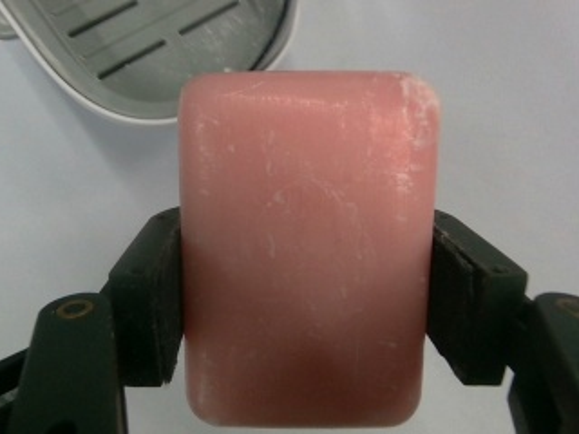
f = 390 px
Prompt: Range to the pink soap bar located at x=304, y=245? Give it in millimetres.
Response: 76 millimetres

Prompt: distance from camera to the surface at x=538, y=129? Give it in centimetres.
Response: 17.5 centimetres

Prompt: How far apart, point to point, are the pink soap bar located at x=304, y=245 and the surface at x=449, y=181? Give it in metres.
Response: 0.120 metres

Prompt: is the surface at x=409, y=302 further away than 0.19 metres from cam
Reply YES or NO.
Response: NO

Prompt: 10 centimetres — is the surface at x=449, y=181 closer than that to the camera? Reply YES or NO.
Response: NO

